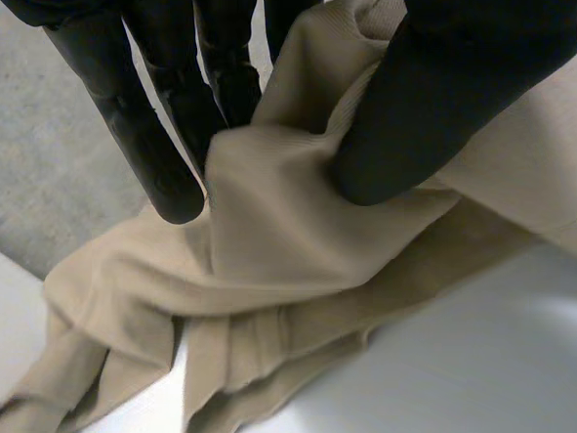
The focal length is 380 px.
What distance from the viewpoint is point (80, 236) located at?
0.514 m

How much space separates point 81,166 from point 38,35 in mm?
156

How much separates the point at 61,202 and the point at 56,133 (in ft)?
0.295

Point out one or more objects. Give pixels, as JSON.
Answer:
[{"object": "shorts", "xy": [279, 252]}]

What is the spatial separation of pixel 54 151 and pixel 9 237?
5.07 inches

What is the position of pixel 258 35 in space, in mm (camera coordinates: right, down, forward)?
(-40, -238, 502)

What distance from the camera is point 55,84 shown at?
0.451 m

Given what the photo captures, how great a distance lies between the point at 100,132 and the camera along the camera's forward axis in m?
0.482

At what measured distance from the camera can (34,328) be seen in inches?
16.85

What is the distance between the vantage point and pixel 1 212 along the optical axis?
476 millimetres

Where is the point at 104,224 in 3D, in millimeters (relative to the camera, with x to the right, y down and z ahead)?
(-252, 11, 518)

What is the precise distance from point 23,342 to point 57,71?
31.2cm

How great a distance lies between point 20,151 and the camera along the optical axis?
462 mm

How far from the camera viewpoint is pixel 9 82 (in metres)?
0.437

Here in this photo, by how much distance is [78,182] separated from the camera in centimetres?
49.3
